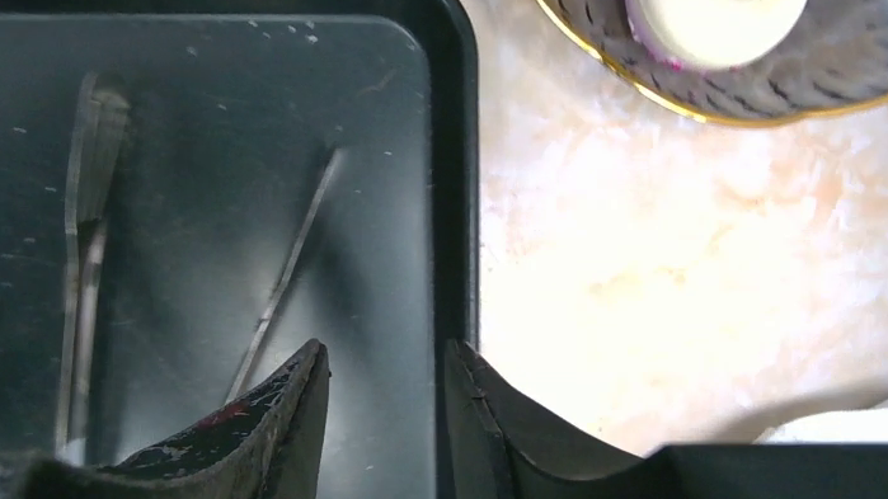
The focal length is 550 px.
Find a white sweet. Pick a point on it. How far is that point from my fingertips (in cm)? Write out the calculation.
Where the fingertips would meet: at (389, 350), depth ≈ 14.9 cm
White sweet: at (712, 17), depth ≈ 20.1 cm
Forward = object depth - fingertip depth = 20.1 - 14.9 = 5.2 cm
Right of the fingertips ≈ 11.8 cm
Down from the fingertips ≈ -11.6 cm
Distance = √(forward² + right² + down²) = √(5.2² + 11.8² + (-11.6)²) = 17.3 cm
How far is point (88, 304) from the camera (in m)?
0.23
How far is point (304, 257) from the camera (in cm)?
23.3
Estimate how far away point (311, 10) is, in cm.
21.8
